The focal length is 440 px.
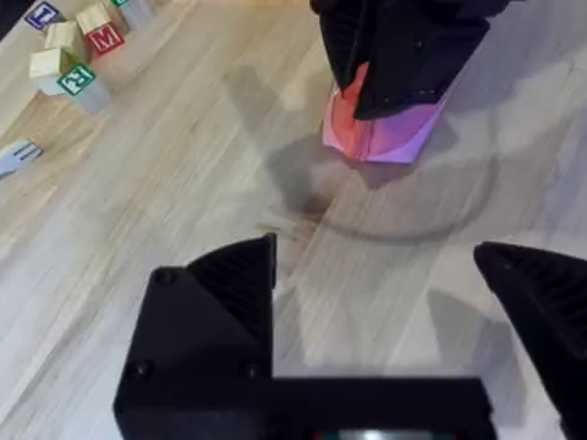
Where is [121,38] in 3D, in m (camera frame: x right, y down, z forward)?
(-0.173, -0.183, 0.444)

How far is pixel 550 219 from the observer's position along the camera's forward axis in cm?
33.6

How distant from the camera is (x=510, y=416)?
0.292 m

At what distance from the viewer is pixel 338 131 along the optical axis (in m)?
0.350

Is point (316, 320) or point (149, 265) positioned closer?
point (316, 320)

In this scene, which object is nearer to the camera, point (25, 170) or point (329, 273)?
point (329, 273)

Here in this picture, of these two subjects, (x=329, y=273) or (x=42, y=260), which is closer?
(x=329, y=273)

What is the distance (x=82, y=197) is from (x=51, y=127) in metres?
0.089

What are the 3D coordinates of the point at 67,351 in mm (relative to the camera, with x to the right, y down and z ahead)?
(-176, 103, 340)

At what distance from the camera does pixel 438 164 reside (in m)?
0.362

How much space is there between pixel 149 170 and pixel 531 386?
0.336 metres

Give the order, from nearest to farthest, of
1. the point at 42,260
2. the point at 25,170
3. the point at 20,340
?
the point at 20,340, the point at 42,260, the point at 25,170

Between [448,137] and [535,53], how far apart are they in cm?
11.1

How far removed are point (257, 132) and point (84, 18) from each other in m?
0.210

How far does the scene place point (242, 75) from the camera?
0.417 meters

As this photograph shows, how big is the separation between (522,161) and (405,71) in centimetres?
18.2

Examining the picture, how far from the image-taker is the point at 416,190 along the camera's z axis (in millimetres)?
356

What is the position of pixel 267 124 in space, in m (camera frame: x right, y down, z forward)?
(-0.023, -0.085, 0.395)

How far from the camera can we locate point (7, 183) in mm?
405

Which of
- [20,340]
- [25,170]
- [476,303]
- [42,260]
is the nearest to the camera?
[476,303]

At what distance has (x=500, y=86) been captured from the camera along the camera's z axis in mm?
382

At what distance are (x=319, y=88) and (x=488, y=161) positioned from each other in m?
0.155

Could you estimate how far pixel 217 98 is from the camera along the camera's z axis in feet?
1.350
